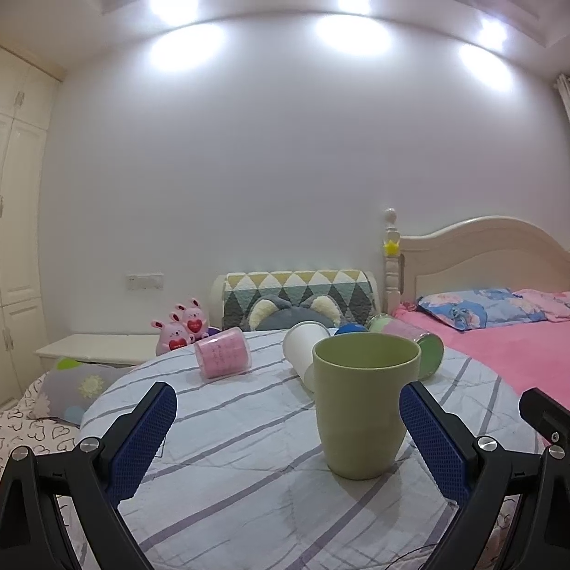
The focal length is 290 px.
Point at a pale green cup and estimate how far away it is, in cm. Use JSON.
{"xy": [364, 404], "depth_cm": 16.4}
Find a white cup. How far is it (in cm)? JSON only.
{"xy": [304, 346], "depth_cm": 35.7}
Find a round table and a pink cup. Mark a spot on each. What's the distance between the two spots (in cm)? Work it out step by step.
Round table: at (237, 498), depth: about 16.5 cm
Pink cup: at (223, 353), depth: about 37.8 cm
Offset across the image: about 8.6 cm
Depth offset = 37.8 - 16.5 = 21.3 cm
Straight-line distance = sqrt(offset across the image^2 + depth offset^2) = sqrt(8.6^2 + 21.3^2) = 23.0 cm
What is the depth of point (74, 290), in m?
1.43
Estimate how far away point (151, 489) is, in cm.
16.3
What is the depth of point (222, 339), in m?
0.39
